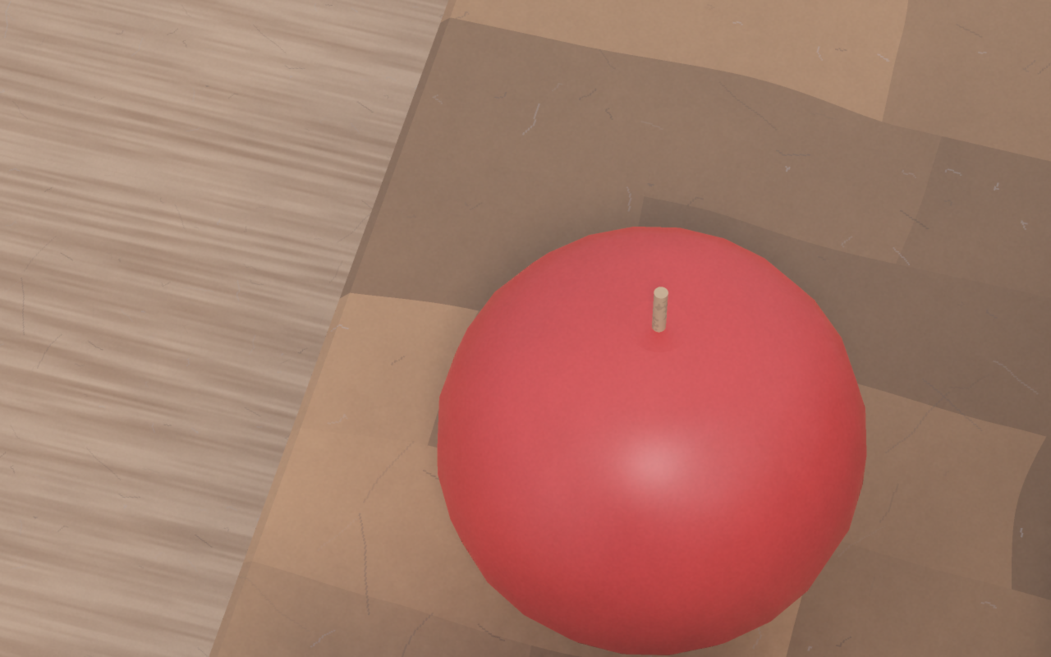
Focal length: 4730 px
Q1. Which is closest to the camera between the surface at (662, 386) and the surface at (992, 83)?
A1. surface at (662, 386)

Q2. Depth comparison between the surface at (40, 50) and the surface at (236, 636): which is farther?
A2. surface at (40, 50)

Q3. Camera distance of the surface at (486, 467), in centimetres?
A3. 84.2

Q4. Estimate how far from the lens the surface at (767, 359) is. Answer in centimetres.
A4. 83.8

Q5. what depth is the surface at (771, 163) at
Answer in centimetres.
A5. 95.0

Q6. Judging from the image, how far is the surface at (992, 83) from the surface at (486, 467), in centimetres?
A6. 17.5

